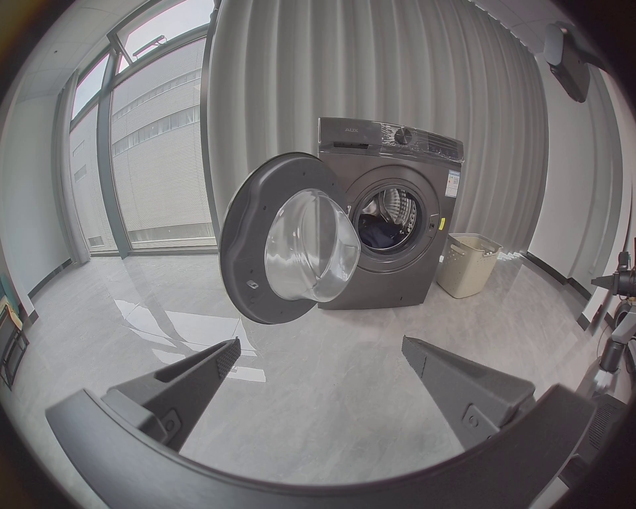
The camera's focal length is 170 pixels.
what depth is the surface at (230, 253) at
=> Looks like 0.279 m.
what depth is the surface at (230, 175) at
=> Looks like 1.013 m.
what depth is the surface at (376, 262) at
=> Looks like 0.722 m.
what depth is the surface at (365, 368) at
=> Looks like 0.569 m.
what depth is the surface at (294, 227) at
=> Looks like 0.337 m.
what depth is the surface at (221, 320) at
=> Looks like 0.768 m.
